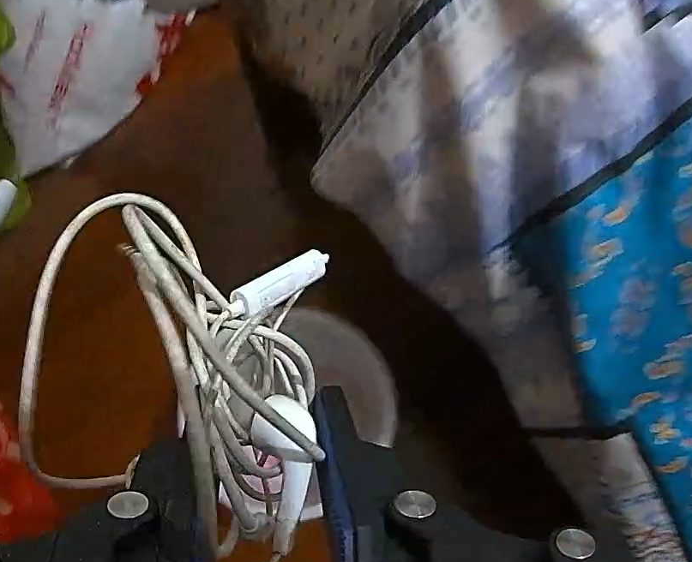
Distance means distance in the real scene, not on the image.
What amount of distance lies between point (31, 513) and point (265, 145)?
1.917ft

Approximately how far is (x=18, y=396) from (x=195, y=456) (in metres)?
0.688

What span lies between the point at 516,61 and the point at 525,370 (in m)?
0.170

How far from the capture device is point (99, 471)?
0.591 m

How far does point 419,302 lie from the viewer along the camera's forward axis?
65.7cm

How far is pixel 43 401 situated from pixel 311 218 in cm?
44.4

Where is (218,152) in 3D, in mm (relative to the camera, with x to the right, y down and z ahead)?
(-181, -186, 730)

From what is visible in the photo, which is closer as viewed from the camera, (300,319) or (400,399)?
(300,319)

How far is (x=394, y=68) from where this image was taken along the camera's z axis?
0.783ft

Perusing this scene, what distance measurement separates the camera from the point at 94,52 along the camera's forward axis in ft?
2.089

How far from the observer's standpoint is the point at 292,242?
684mm

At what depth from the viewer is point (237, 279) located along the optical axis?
0.669m

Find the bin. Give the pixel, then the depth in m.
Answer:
(358, 360), 0.455 m

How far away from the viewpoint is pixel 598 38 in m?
0.198

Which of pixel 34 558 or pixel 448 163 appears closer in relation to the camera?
pixel 34 558

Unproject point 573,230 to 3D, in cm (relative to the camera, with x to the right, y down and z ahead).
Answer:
(10.7, -2.3, 23.1)

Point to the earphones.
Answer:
(238, 360)

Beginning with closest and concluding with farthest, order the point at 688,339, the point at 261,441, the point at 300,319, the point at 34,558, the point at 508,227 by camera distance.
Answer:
the point at 34,558 → the point at 261,441 → the point at 688,339 → the point at 508,227 → the point at 300,319

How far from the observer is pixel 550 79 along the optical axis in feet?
0.709
